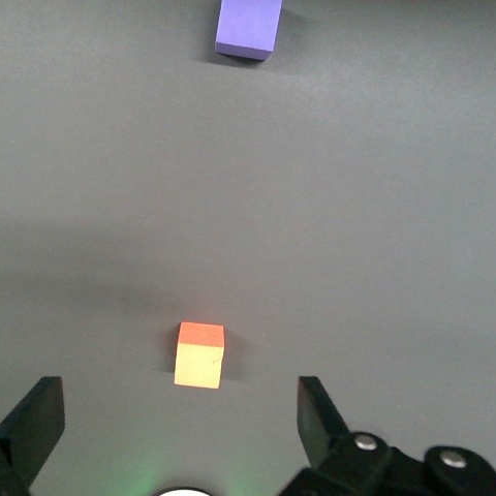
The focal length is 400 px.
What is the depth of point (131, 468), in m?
0.64
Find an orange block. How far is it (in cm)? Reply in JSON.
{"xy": [200, 353], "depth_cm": 51.8}
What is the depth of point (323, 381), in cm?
59.1
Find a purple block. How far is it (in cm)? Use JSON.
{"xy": [250, 29], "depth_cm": 41.8}
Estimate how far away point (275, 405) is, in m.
0.60
